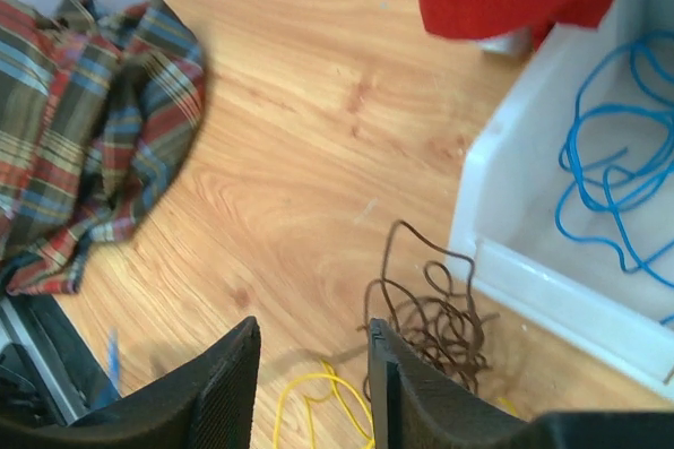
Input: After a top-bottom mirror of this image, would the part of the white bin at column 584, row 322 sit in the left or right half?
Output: Right.
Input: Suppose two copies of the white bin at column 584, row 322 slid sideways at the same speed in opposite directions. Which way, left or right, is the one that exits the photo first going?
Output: Right.
